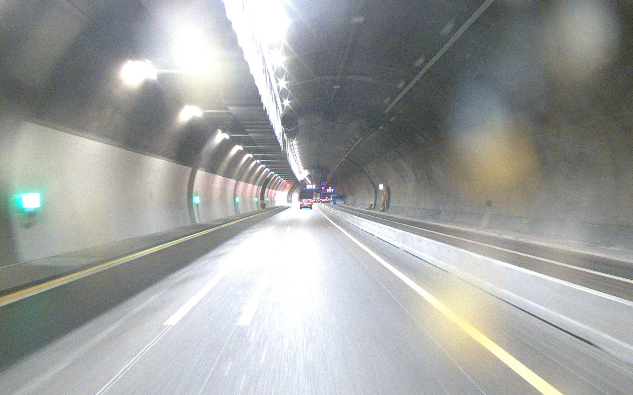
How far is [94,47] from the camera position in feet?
42.8

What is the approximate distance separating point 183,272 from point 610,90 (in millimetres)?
13740

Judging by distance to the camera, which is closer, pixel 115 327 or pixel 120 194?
pixel 115 327

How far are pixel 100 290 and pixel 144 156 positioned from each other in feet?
41.7

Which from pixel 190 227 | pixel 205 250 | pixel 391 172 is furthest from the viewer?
pixel 391 172

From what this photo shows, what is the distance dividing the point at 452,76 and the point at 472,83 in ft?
3.56

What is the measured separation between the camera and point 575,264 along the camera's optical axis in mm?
14151

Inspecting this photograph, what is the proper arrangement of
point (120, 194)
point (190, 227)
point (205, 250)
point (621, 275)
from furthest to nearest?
1. point (190, 227)
2. point (120, 194)
3. point (205, 250)
4. point (621, 275)

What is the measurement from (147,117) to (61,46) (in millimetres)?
7592

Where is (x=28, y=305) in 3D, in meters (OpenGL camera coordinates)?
(-4.13, -1.48, -8.06)

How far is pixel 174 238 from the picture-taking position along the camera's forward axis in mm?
20721

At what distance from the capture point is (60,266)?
11.9 metres

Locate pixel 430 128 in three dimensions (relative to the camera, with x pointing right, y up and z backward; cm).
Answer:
(738, 428, -3657)

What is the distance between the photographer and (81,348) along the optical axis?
576cm

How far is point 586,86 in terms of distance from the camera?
18.2 m

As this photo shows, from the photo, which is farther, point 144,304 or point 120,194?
point 120,194

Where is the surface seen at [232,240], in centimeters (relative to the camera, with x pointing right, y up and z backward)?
(-313, -151, -2081)

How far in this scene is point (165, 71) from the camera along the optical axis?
16.8m

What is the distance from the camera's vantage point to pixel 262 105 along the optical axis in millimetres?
22913

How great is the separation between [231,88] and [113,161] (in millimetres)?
4521

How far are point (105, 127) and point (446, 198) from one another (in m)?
29.5

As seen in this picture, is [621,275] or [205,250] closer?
[621,275]

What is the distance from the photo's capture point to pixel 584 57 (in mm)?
17127
